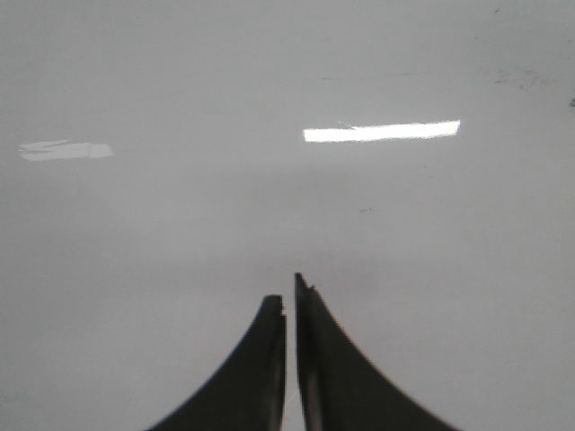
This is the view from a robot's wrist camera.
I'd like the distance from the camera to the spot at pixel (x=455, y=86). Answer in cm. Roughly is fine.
Depth: 32 centimetres.
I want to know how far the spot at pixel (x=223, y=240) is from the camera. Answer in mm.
It's about 355 millimetres away.
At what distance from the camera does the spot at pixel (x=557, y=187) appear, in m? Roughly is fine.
About 0.32 metres.
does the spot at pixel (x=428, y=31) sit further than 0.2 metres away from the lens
yep
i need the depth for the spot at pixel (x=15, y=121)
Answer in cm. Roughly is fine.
Somewhere near 37 centimetres.
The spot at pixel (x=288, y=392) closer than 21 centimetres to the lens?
yep
